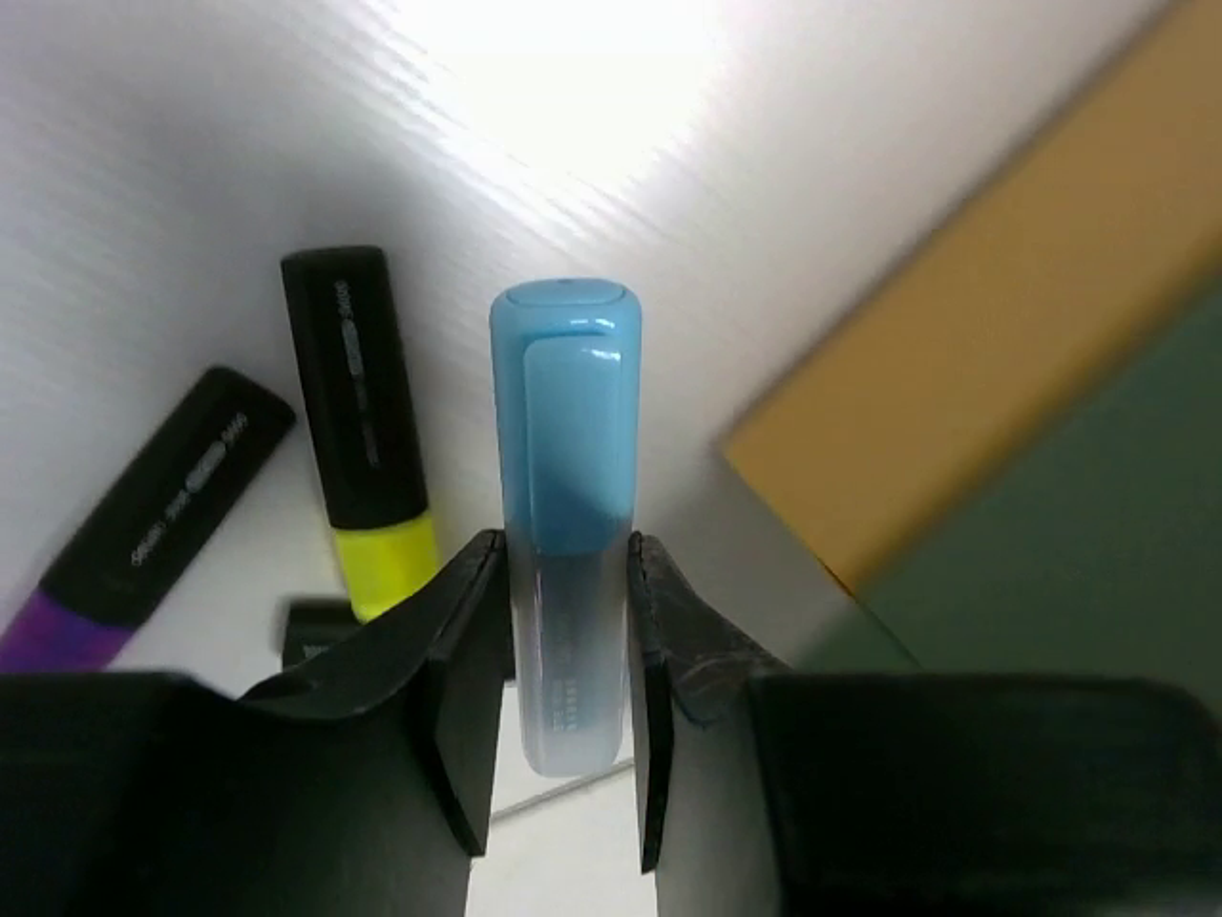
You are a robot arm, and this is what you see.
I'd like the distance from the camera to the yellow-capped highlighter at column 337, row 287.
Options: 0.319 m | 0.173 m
0.173 m
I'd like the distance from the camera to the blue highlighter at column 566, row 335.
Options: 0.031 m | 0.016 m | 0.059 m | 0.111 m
0.111 m
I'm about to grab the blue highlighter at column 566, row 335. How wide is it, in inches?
0.9 in
